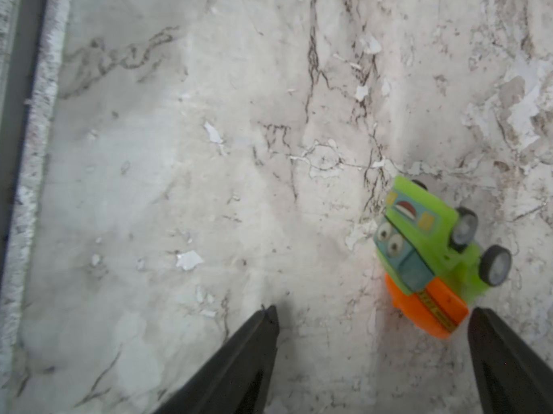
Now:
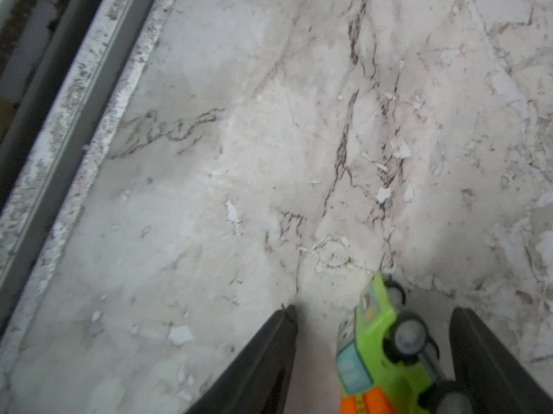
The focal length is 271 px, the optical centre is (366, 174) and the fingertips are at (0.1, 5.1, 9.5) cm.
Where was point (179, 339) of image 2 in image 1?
[189, 264]
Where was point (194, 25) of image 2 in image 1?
out of view
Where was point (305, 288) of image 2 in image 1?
[303, 193]
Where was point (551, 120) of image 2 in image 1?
out of view
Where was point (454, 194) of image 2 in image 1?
[428, 82]
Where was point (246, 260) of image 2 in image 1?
[239, 177]
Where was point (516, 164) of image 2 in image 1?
[481, 45]
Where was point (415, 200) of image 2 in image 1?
[393, 93]
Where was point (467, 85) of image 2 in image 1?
out of view
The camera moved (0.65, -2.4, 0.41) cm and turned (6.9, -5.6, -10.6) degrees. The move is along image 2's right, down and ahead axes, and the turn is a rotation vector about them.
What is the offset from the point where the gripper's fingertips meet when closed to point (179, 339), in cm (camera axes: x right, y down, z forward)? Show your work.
Match in image 1: (189, 264)
Lens distortion: small
Without the rotation = (189, 264) rotated by (-6.9, 5.6, 10.6) degrees = (203, 263)
Disparity in y = 263 - 339 = -76 px
Pixels from centre = 263 - 174 = 89 px
Depth = (focal length · move down - pixels from centre · move ahead) / disparity = (271 · (-2.4) - 89 · 0.41) / (-76) = (-650.4 - 36.49) / (-76) = -686.89 / (-76) = 9.0 cm
Right of the camera ≈ -6.3 cm
Down from the camera ≈ 5.2 cm
From the fingertips = (right, down, depth) - fingertips = (-6.3, 5.2, 9.0) - (0.1, 5.1, 9.5) = (-6.4, 0.1, -0.5) cm
Between the fingers? no
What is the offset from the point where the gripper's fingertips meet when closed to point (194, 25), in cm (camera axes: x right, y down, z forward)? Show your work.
Match in image 1: out of view, so can't triangulate
Depth by eye ≈ 10.3 cm
Right of the camera ≈ -6.6 cm
Down from the camera ≈ -5.3 cm
From the fingertips = (right, down, depth) - fingertips = (-6.6, -5.3, 10.3) - (0.1, 5.1, 9.5) = (-6.7, -10.4, 0.8) cm
Between the fingers? no
